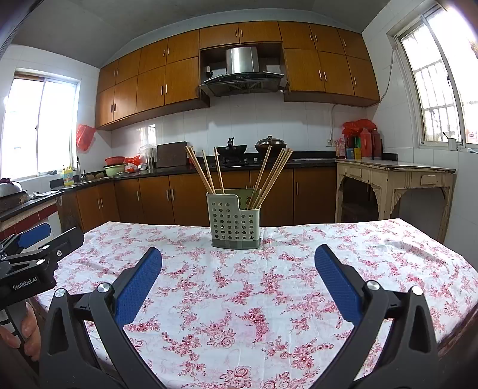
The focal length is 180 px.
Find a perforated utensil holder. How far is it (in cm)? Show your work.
Position in the image: (234, 224)
Edge pixels: (232, 189), (234, 248)
Apparent span = √((234 - 232)² + (248 - 189)²) = 59 px
Physical span ≈ 15.4 cm
Depth = focal length × physical span / apparent span = 180 × 15.4 / 59 = 47.0 cm
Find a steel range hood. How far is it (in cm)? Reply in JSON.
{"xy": [243, 77], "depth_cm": 149.6}
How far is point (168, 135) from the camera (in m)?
2.127
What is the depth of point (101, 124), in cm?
182.3
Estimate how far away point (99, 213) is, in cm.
148.1
